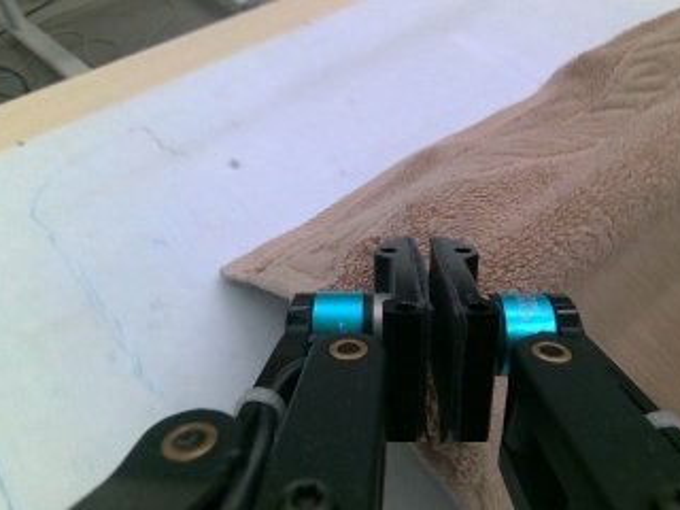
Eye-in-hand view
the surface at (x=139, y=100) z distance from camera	11.3in
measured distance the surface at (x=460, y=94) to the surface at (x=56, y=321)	9.7in
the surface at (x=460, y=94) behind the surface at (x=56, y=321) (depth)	3.3in
